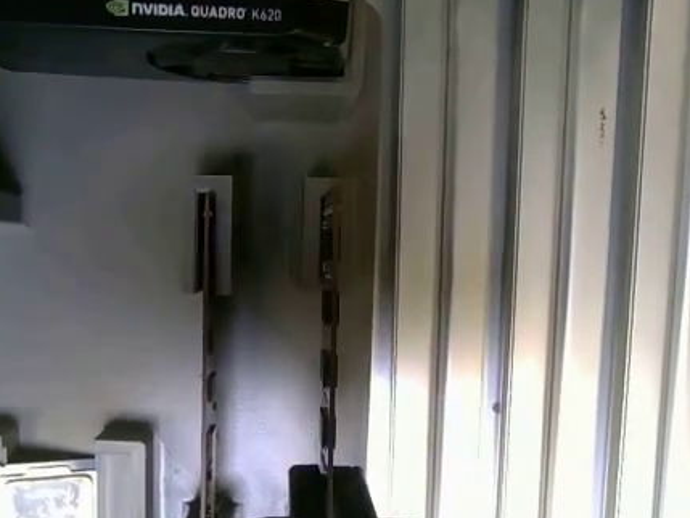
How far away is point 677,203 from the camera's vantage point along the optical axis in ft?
0.733

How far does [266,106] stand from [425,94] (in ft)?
0.172

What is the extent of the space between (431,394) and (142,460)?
100mm

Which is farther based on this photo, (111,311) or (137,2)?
(111,311)

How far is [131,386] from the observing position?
0.205 metres

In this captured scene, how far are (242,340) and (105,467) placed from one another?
0.061 meters

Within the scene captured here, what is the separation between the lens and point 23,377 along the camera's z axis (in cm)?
20.3

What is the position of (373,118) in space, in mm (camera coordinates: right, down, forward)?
(9, -45, 211)

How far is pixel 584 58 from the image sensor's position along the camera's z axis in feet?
0.721

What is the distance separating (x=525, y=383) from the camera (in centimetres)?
22.2

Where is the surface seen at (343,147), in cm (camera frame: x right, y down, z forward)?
(-0.1, -3.6, 21.0)

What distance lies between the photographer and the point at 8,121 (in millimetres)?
201

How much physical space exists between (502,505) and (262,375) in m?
0.097

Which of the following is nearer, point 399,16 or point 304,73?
point 304,73

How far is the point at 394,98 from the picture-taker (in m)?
0.215

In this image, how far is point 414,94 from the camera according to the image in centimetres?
21.6

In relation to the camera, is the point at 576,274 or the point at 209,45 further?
the point at 576,274
